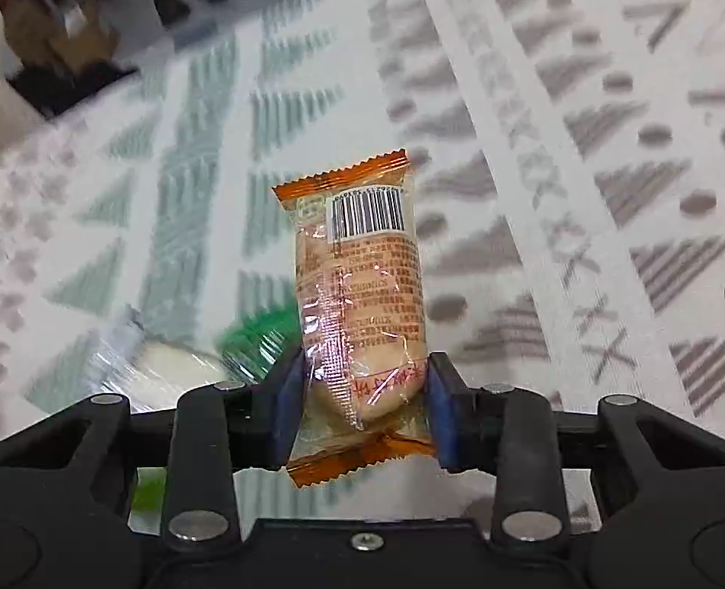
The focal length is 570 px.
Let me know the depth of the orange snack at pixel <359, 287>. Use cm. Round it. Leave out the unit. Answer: 14
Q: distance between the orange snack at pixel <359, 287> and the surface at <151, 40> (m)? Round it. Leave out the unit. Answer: 1.98
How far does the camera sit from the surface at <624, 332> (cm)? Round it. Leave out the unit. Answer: 20
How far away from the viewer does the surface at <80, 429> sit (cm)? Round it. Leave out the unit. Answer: 8
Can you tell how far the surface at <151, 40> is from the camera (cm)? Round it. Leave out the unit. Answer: 176
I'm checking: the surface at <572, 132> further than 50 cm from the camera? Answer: nope
